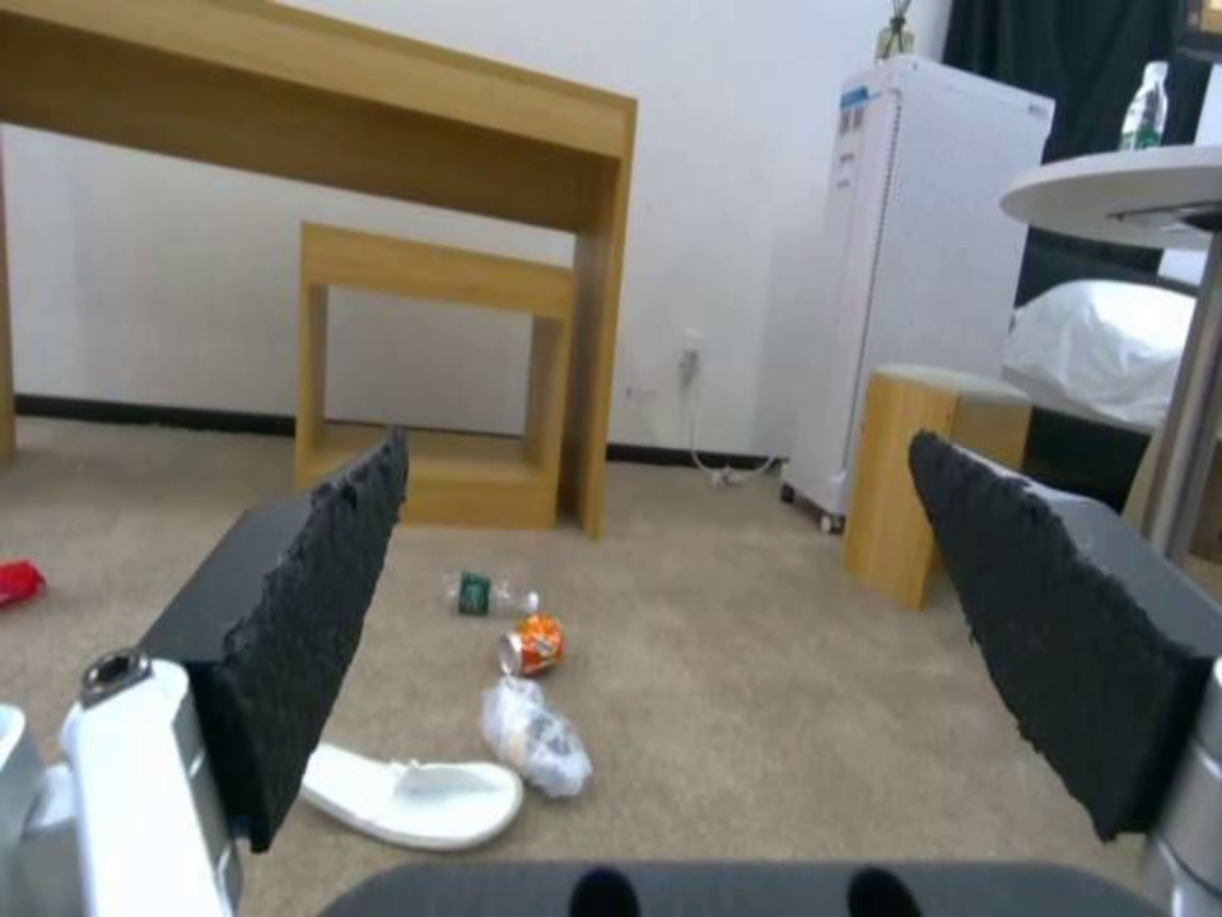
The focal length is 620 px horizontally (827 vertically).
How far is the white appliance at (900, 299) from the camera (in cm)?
184.7
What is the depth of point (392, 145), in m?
1.522
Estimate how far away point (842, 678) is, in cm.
112.2
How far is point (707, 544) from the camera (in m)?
1.608
